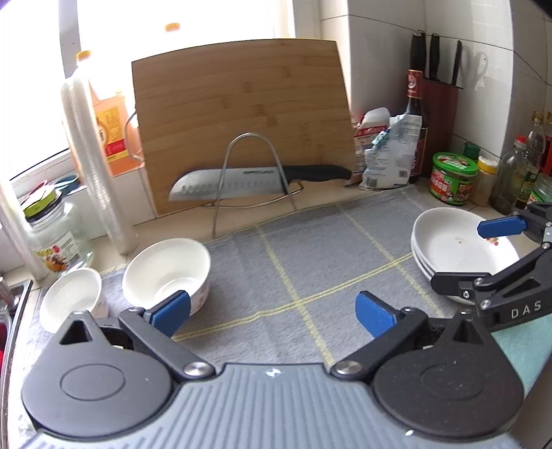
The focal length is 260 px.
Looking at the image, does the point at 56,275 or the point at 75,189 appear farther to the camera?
the point at 75,189

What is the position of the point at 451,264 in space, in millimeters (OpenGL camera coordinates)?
(243, -43, -288)

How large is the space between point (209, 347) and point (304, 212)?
26.6cm

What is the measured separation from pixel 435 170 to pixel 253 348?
0.46m

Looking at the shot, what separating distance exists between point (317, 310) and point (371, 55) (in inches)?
19.73

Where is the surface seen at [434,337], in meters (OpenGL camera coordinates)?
(0.062, -0.040, -0.079)

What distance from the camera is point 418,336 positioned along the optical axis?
0.08 metres

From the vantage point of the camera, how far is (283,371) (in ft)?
0.18

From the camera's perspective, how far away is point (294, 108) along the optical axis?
0.38 metres

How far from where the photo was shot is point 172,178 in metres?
0.36

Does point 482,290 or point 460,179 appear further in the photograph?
point 460,179

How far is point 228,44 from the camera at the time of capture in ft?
1.04

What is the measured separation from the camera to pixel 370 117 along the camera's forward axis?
0.46 meters

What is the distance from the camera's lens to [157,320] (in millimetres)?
98

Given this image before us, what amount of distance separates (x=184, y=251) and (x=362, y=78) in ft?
1.55

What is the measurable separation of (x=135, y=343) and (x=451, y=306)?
1.073 feet

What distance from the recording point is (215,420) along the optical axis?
3.9cm

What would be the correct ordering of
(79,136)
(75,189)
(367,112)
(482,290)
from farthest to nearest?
(367,112) → (75,189) → (79,136) → (482,290)

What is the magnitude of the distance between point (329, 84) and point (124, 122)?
0.36m

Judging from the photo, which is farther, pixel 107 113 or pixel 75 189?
pixel 75 189

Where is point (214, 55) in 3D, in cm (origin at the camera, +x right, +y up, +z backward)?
(-8.9, 27.0, -31.7)

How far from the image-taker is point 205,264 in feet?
0.96

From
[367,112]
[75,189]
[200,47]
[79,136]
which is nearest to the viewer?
[79,136]
